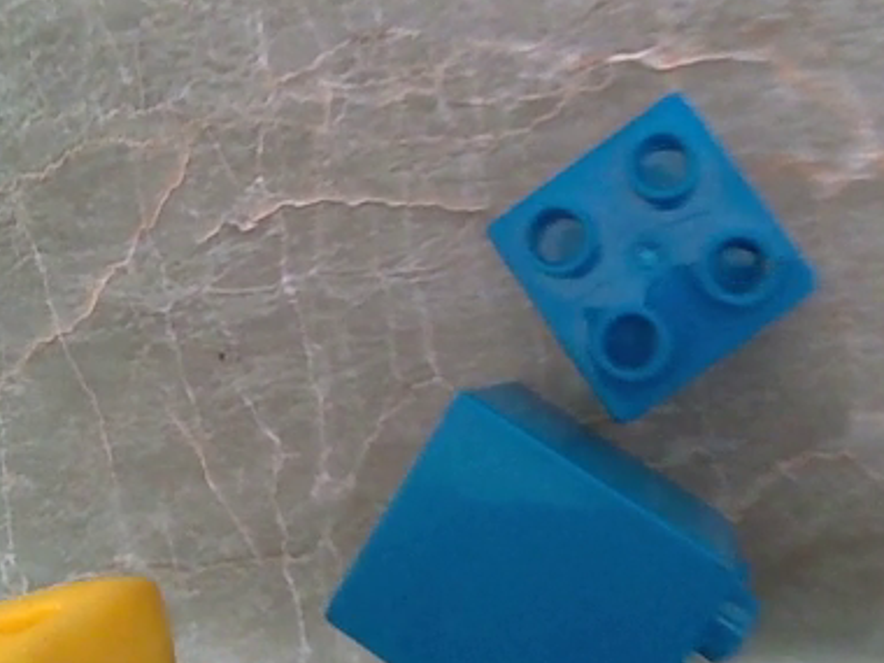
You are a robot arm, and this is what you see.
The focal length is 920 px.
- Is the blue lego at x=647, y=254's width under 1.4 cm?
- Nope.
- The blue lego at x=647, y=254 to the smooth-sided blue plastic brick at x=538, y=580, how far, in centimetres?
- 4.2 cm.
